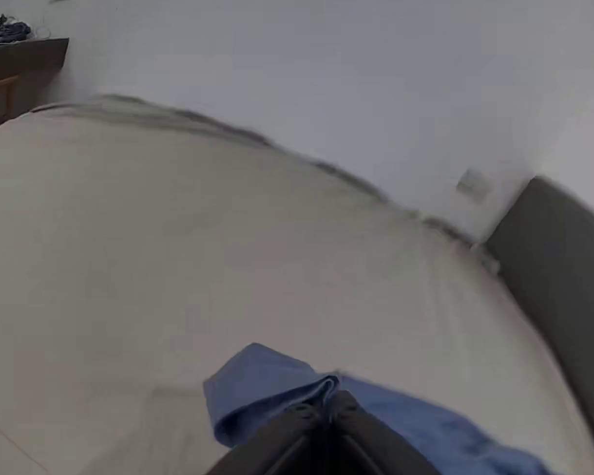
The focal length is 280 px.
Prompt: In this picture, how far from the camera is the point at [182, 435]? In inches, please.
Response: 8.5 inches

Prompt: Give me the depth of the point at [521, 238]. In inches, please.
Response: 37.7 inches

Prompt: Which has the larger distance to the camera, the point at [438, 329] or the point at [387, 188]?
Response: the point at [387, 188]

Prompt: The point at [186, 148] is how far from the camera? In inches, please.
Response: 31.9 inches

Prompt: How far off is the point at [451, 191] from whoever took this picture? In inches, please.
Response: 44.5 inches

